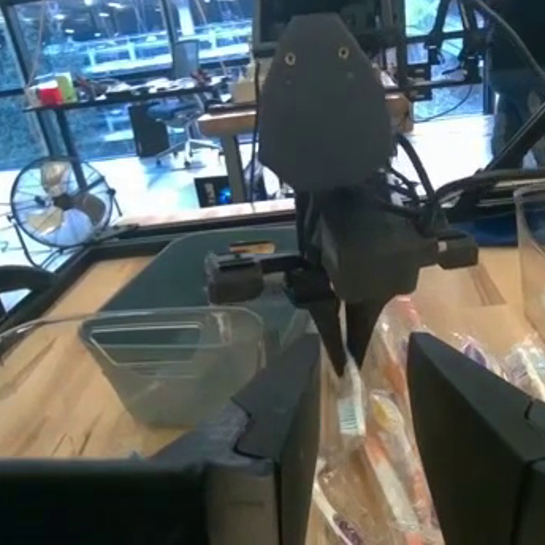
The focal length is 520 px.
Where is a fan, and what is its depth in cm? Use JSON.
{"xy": [62, 194], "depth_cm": 322.9}
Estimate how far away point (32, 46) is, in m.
4.036
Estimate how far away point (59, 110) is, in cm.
391.8
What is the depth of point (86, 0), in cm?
385.4
